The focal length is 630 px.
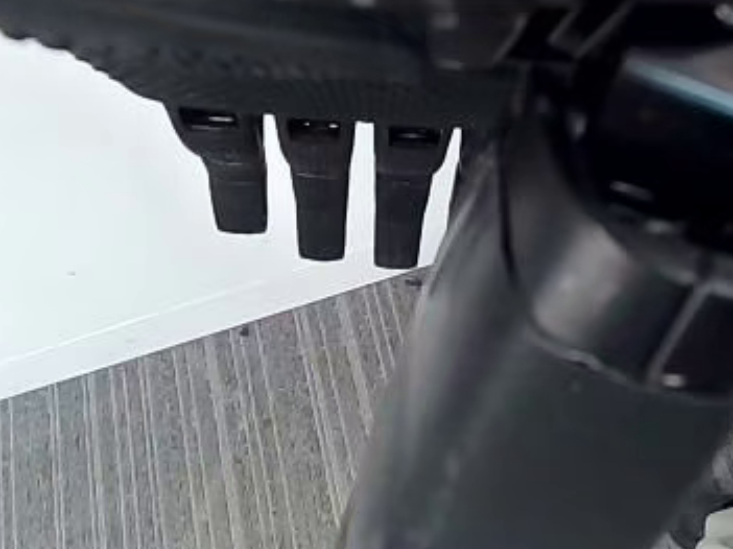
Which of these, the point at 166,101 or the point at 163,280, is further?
the point at 163,280

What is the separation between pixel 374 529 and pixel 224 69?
0.183 ft

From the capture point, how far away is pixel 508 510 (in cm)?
6.5

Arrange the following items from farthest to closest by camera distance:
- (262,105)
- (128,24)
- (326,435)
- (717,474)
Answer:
1. (326,435)
2. (717,474)
3. (262,105)
4. (128,24)

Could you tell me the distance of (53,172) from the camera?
41.5cm

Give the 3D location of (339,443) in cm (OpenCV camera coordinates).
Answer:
(-2.9, 18.5, 69.9)

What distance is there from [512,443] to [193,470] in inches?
29.30

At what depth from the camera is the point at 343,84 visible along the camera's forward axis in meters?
0.07

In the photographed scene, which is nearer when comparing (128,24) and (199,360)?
(128,24)

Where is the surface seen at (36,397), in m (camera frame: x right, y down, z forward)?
(-0.413, 0.155, 0.842)

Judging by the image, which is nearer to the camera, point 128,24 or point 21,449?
point 128,24

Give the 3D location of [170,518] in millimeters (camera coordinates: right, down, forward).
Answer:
(-218, 273, 736)

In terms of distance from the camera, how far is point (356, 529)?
0.08 meters

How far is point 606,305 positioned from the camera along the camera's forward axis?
0.05 meters

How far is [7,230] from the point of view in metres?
0.46

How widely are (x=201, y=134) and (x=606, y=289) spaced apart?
0.09 meters

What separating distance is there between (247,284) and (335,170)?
1.761 feet

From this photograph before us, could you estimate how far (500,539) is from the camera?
0.07 m

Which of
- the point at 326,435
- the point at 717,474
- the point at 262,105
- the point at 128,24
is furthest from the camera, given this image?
the point at 326,435

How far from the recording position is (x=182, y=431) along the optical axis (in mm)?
764

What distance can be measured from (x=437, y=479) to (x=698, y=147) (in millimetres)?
41

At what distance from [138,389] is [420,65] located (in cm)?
80.4

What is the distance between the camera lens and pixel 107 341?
0.71m
